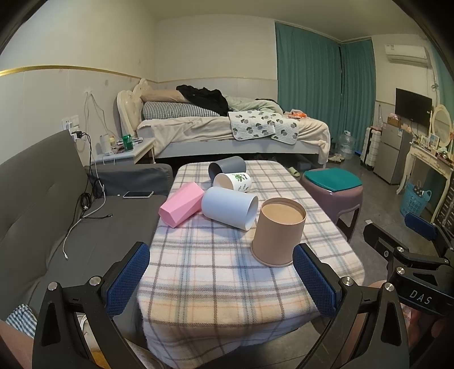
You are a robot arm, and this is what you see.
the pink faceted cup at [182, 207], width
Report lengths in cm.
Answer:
I'd put it at 6.3 cm.
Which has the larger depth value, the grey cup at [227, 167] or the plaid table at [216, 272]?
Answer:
The grey cup.
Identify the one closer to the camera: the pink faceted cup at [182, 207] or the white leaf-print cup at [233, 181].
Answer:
Should be the pink faceted cup.
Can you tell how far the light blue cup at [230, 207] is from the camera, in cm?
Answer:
Depth: 32.2 cm.
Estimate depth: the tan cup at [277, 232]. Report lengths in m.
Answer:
The tan cup at [277, 232] sits about 0.234 m away.
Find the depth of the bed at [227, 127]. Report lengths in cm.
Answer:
That's 151.5 cm.
